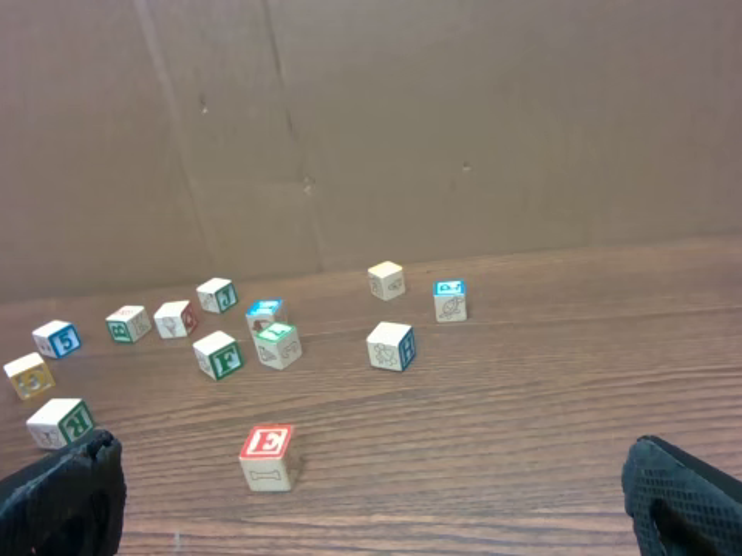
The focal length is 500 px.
The green-faced cube at (215, 348) is located 394 mm from the end effector's fingertips.
I need to move sideways to line up with the pale wooden cube at (61, 422), and the move is 256 mm left.
